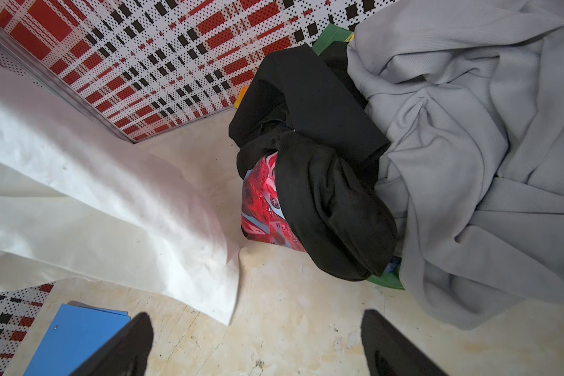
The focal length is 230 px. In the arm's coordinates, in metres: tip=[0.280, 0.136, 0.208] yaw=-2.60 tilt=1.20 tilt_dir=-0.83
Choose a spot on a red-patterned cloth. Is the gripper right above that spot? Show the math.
Red-patterned cloth: at (258, 211)
Going straight down, the gripper lands at: (344, 366)
Offset right in the picture: about -0.061 m
Offset up in the picture: about 0.155 m
Picture right, in the arm's axes = (cos(yaw), sin(yaw)) = (cos(-2.60), sin(-2.60)) = (-0.857, -0.516)
Picture up, in the arm's axes = (-sin(yaw), cos(yaw)) = (0.516, -0.857)
Move = offset right * picture right + offset up * picture up = -0.061 * (-0.857, -0.516) + 0.155 * (0.516, -0.857) = (0.132, -0.101) m
Target = tip + move = (0.280, 0.136) + (0.132, -0.101) = (0.412, 0.035) m
Length of the move = sqrt(0.132^2 + (-0.101)^2) = 0.166 m
Lined up (within 0.02 m)? 0.166 >= 0.02, so no
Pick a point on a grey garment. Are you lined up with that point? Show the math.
Grey garment: at (464, 71)
Going straight down, the gripper lands at: (344, 366)
Offset right in the picture: about 0.166 m
Offset up in the picture: about 0.177 m
Picture right, in the arm's axes = (cos(yaw), sin(yaw)) = (cos(-2.60), sin(-2.60)) = (-0.857, -0.516)
Picture up, in the arm's axes = (-sin(yaw), cos(yaw)) = (0.516, -0.857)
Move = offset right * picture right + offset up * picture up = 0.166 * (-0.857, -0.516) + 0.177 * (0.516, -0.857) = (-0.051, -0.237) m
Target = tip + move = (0.280, 0.136) + (-0.051, -0.237) = (0.229, -0.101) m
Length of the move = sqrt((-0.051)^2 + (-0.237)^2) = 0.242 m
Lined up (within 0.02 m)? 0.242 >= 0.02, so no
